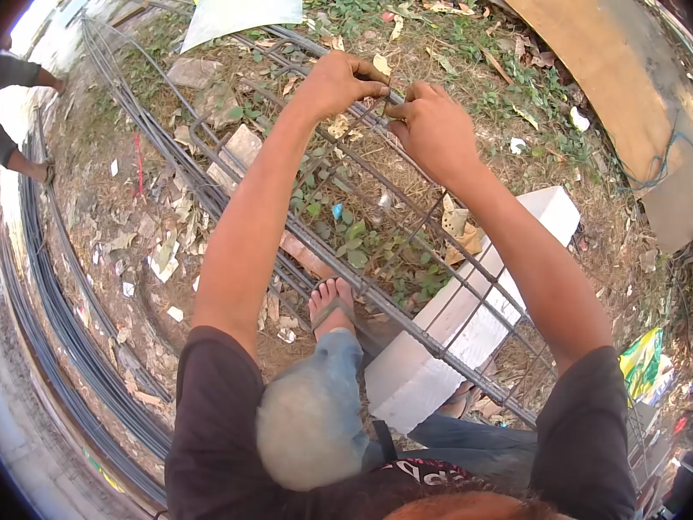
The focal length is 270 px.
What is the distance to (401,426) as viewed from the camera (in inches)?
17.22

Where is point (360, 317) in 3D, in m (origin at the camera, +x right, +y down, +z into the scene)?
(0.033, 0.141, 0.651)

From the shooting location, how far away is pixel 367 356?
0.640 m

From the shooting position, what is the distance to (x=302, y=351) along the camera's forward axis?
65.2cm

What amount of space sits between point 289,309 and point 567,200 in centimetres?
68.9

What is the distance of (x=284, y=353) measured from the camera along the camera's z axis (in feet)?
2.161

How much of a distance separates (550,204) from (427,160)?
1.139 ft

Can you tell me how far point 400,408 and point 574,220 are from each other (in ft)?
1.729

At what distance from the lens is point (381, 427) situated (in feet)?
1.383

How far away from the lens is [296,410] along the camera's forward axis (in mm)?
197

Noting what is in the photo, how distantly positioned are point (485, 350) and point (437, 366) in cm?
9.8

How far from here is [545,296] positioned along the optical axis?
0.210 meters

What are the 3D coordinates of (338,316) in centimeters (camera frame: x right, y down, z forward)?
(-1.7, 12.4, 57.5)

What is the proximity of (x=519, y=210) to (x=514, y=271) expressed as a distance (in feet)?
0.212

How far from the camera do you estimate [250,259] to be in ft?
0.861

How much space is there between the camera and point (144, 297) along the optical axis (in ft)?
2.148

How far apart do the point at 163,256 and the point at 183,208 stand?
0.151 metres

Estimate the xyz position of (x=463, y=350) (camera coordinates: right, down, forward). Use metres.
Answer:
(0.207, 0.162, 0.425)
